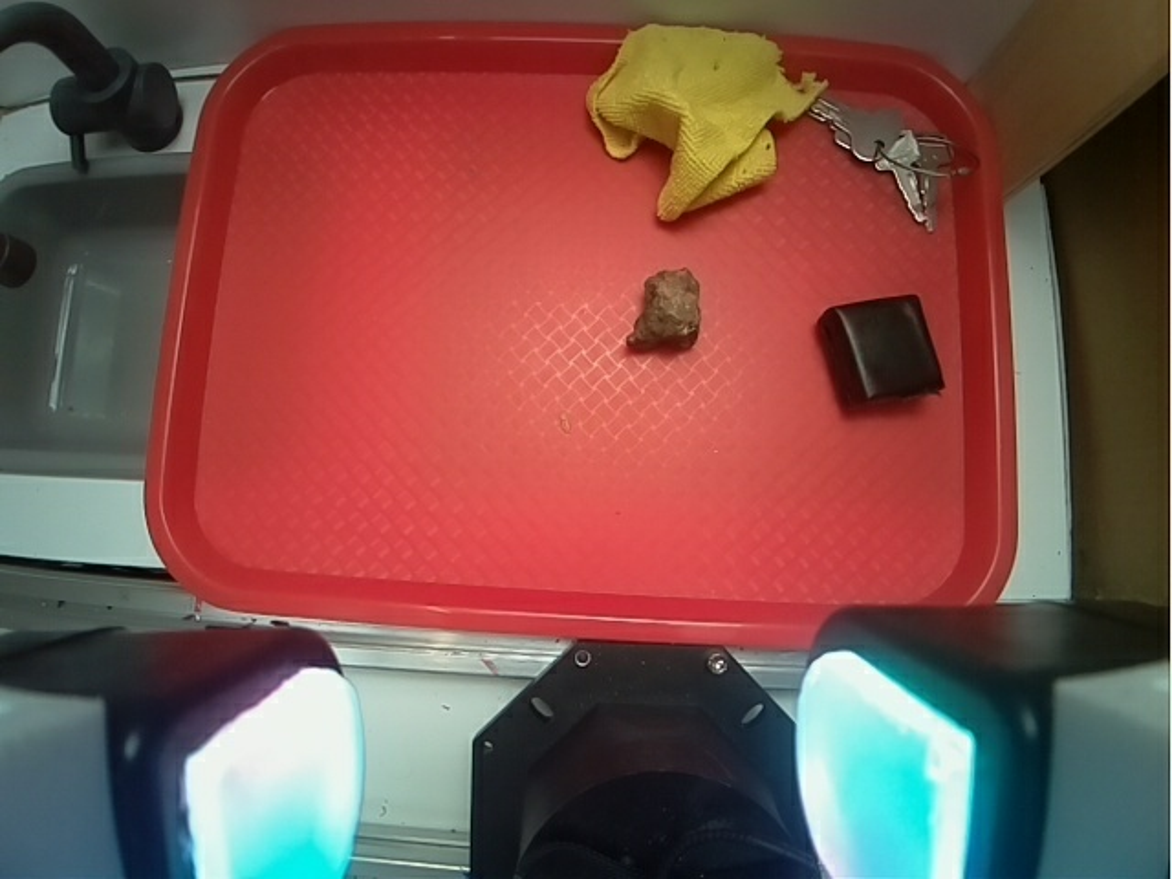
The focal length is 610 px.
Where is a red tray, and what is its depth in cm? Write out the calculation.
Pixel: (368, 550)
Edges: (168, 310), (1009, 353)
Size in pixels = √((1009 − 168)² + (353 − 310)²) = 842 px
Real size ≈ 41.9 cm
Distance = focal length × real size ÷ size in pixels = 610 × 41.9 ÷ 842 = 30.4 cm
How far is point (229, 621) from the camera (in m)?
0.30
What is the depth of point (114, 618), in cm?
30.4
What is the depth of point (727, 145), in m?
0.28
